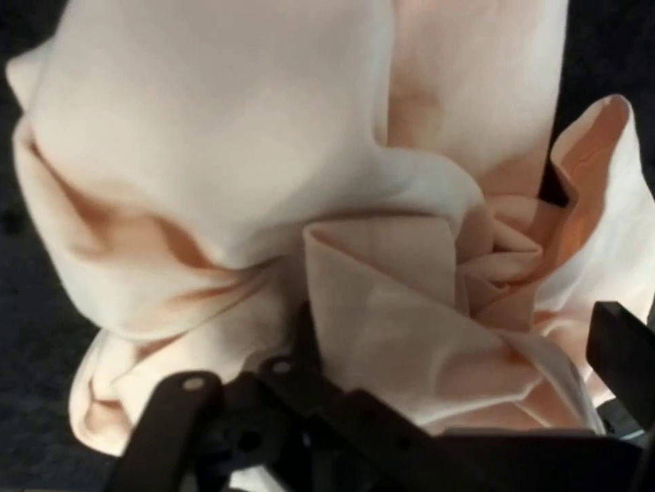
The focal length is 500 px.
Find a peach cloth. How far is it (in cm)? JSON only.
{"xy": [309, 164], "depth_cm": 12.4}
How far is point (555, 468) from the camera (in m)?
0.087
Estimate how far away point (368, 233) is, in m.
0.139
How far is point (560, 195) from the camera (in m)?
0.183
